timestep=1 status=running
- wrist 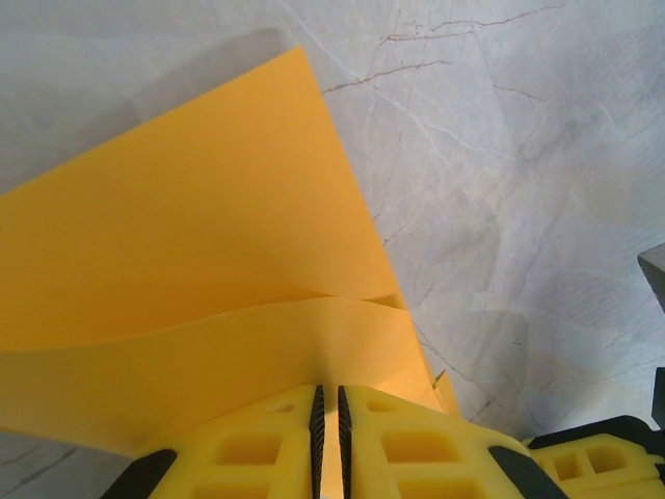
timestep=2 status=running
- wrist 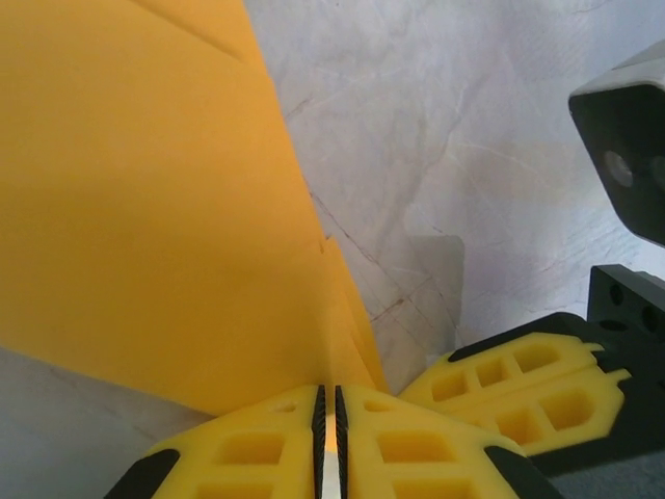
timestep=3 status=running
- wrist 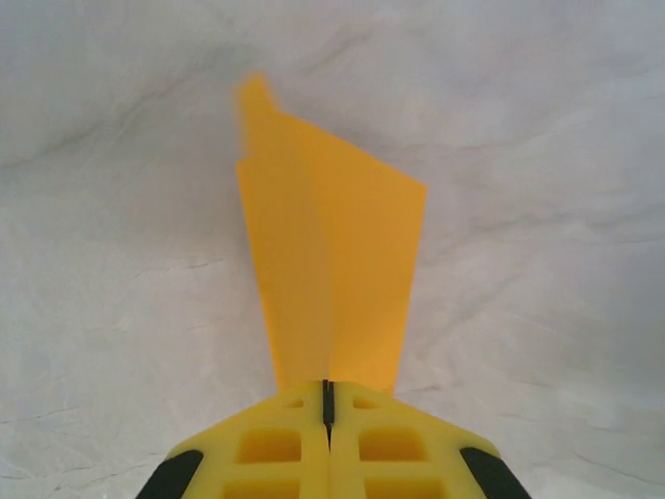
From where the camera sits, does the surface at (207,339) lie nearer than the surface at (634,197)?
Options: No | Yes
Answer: Yes
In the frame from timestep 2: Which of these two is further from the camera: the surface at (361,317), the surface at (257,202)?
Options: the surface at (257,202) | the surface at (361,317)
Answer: the surface at (361,317)
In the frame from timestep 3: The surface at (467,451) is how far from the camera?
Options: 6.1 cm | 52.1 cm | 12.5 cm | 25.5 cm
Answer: 6.1 cm
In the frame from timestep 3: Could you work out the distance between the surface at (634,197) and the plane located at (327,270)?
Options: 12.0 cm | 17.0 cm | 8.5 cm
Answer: 17.0 cm
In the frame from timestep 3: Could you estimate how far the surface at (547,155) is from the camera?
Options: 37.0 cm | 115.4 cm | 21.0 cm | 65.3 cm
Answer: 21.0 cm
